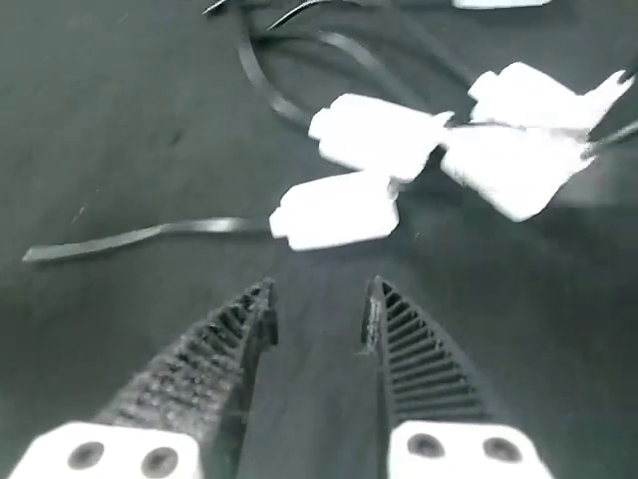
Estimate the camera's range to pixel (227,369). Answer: 9.5 cm
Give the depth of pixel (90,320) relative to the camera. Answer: 23.1 cm
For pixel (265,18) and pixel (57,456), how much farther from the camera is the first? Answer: 16.9 cm
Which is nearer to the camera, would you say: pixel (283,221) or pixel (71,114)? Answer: pixel (283,221)
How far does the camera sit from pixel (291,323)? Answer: 21.9 cm
